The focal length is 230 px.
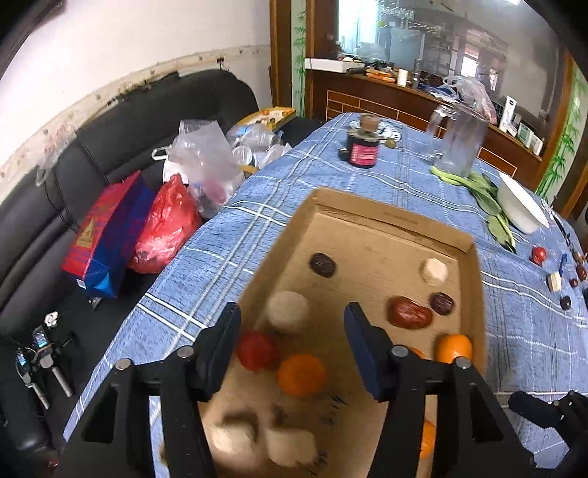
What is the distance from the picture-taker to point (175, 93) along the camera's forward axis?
28.73 inches

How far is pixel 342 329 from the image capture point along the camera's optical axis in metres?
0.182

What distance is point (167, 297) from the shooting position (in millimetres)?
190

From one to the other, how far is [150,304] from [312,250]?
7.01 inches

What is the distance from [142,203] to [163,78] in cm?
74.0

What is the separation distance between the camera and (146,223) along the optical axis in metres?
0.520

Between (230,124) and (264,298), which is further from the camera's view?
(230,124)

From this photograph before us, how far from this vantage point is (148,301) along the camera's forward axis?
7.46 inches

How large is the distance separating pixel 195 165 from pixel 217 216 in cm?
41.3

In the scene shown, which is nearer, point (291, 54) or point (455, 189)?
point (455, 189)

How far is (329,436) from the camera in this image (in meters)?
0.123

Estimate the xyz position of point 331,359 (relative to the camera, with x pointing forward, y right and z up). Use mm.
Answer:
(165, 31, -90)

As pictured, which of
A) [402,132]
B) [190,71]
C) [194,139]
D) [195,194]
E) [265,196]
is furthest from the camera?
[190,71]

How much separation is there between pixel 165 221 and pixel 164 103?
0.626m

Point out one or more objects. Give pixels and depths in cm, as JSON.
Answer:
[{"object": "small dark date", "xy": [442, 303], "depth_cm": 17.8}, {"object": "big red date", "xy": [410, 313], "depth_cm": 16.4}, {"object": "red tomato", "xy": [255, 349], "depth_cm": 14.8}, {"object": "cardboard box", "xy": [393, 221], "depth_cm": 23.6}, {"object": "pale round cake", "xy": [287, 311], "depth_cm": 16.3}]

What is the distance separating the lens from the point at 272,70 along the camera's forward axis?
1.035m

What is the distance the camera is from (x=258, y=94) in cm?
122.3

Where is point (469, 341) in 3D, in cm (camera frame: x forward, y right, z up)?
(14.0, 15.4, -8.2)
